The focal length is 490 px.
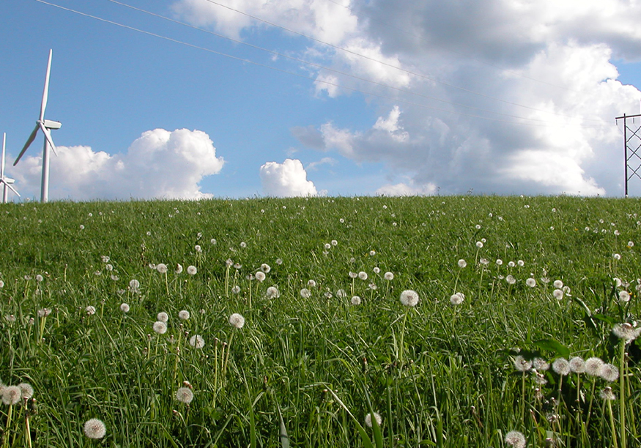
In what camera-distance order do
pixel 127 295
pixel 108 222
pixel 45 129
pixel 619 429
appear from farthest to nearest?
pixel 45 129, pixel 108 222, pixel 127 295, pixel 619 429

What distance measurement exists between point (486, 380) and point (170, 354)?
6.17ft

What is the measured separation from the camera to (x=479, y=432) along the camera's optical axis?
2.13 m

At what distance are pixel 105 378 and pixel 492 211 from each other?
10.3m

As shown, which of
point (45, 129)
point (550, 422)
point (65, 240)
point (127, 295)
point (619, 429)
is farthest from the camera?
point (45, 129)

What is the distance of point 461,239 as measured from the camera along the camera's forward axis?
8.25 m

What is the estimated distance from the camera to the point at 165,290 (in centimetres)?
507

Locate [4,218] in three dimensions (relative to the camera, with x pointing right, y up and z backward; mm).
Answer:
(-7274, 116, -11196)

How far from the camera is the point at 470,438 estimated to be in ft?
7.45

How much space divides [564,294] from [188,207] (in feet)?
32.7

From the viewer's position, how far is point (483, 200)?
45.2 feet

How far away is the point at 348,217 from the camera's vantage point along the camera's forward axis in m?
10.6

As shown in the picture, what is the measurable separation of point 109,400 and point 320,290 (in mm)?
2792

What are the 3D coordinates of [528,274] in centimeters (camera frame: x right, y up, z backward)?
(268, -65, -629)

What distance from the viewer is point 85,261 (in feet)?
23.3

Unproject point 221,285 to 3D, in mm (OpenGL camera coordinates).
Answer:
(-1128, -711, -5533)

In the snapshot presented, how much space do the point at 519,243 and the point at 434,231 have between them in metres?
1.48

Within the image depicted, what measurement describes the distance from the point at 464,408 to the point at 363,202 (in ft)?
35.4

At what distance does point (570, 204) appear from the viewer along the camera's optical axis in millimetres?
12891

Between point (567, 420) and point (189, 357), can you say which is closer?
point (567, 420)

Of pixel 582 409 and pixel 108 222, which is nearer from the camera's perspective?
pixel 582 409

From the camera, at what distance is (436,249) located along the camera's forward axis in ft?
24.9

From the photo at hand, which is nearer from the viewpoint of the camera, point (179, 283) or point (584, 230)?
point (179, 283)
